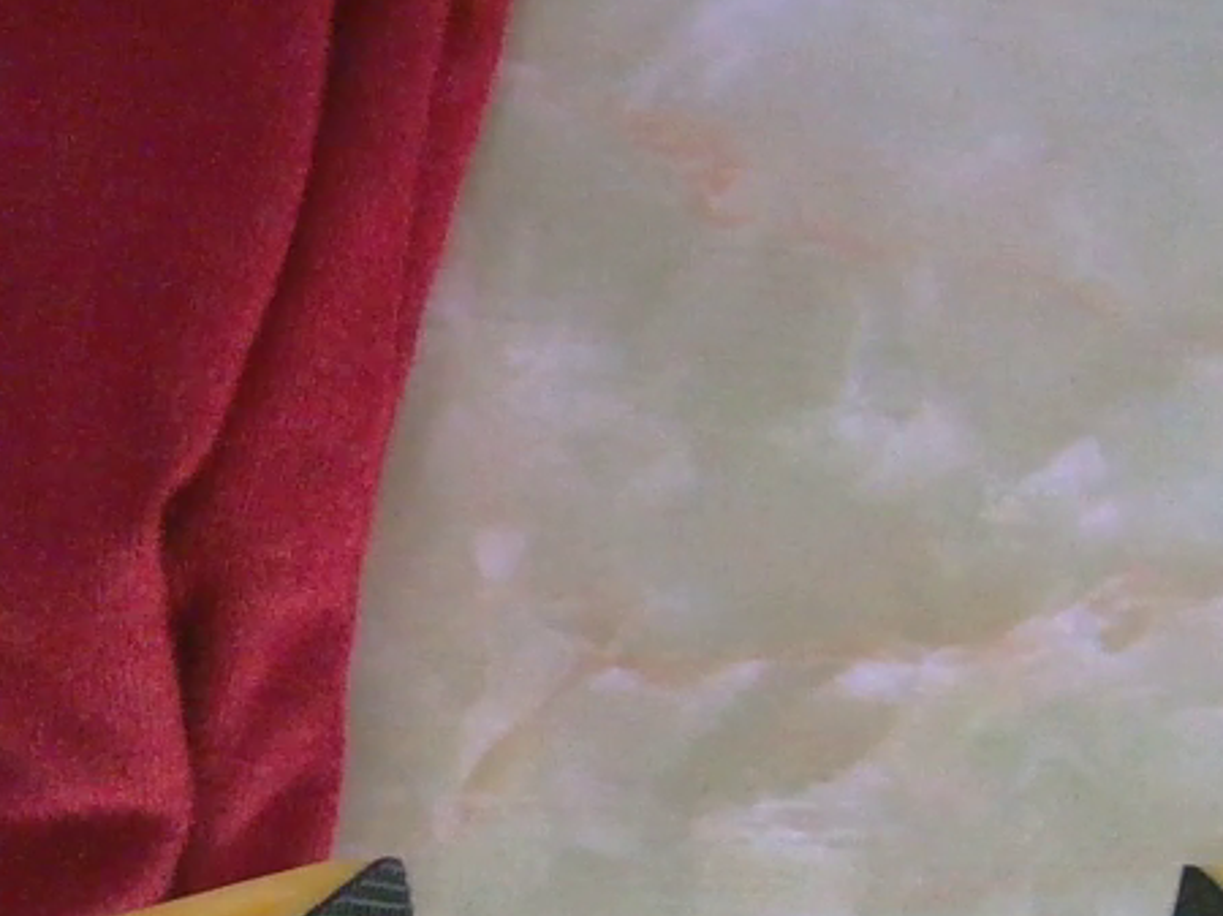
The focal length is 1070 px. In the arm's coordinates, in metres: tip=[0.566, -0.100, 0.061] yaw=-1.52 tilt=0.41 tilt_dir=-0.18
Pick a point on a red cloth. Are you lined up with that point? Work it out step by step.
Red cloth: pixel (197, 88)
Going straight down, the gripper lands at: (756, 716)
Error right in the picture ≈ -0.057 m
Error up in the picture ≈ 0.069 m
Picture right, in the arm's axes = (cos(yaw), sin(yaw)) = (cos(-1.52), sin(-1.52)) = (0.051, -0.999)
Picture up, in the arm's axes = (-sin(yaw), cos(yaw)) = (0.999, 0.051)
Move = error right * picture right + error up * picture up = -0.057 * (0.051, -0.999) + 0.069 * (0.999, 0.051) = (0.066, 0.060) m
Target = tip + move = (0.566, -0.100) + (0.066, 0.060) = (0.632, -0.040) m
Distance to move = sqrt(0.066^2 + 0.060^2) = 0.089 m
Lined up (within 0.02 m)? 0.089 >= 0.02, so no
